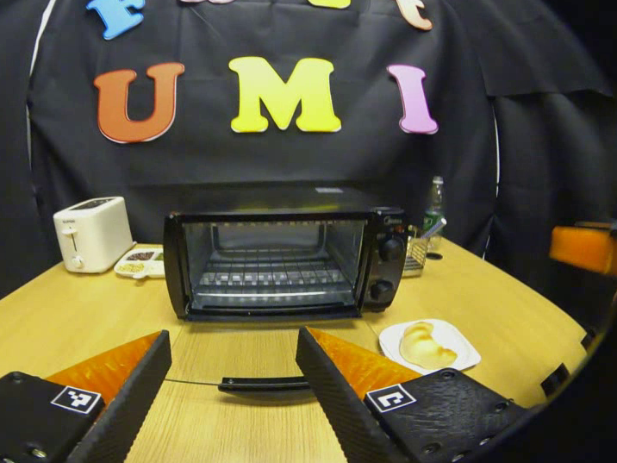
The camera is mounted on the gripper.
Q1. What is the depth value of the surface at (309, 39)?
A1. The depth is 0.663m.

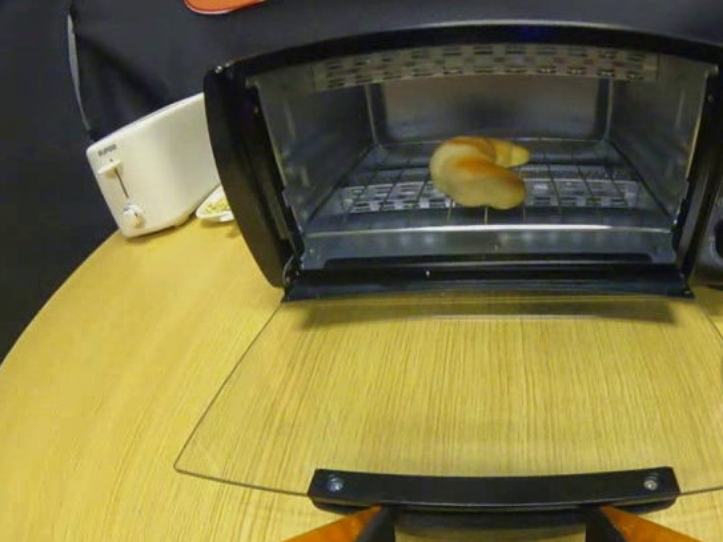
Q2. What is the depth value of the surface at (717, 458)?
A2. The depth is 0.123m.

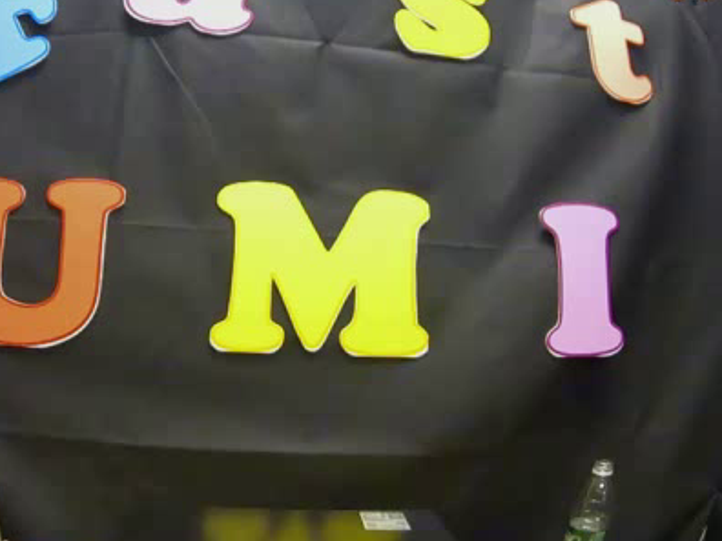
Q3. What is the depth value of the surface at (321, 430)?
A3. The depth is 0.784m.

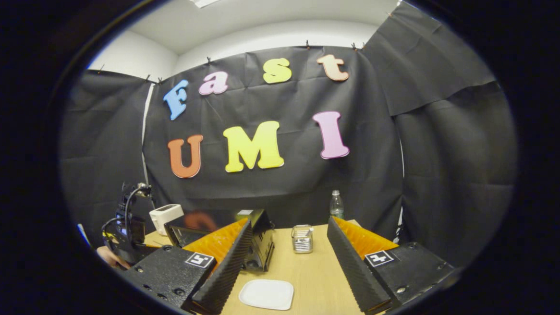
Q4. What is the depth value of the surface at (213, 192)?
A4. The depth is 0.817m.

